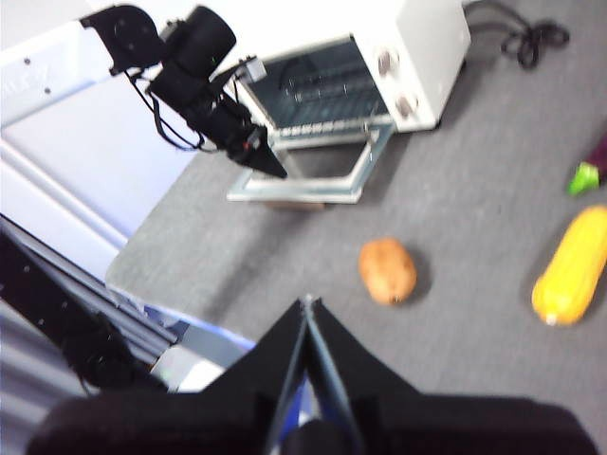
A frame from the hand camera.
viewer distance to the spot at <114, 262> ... 93.9cm
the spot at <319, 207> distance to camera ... 69.8cm
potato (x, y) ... <387, 268>
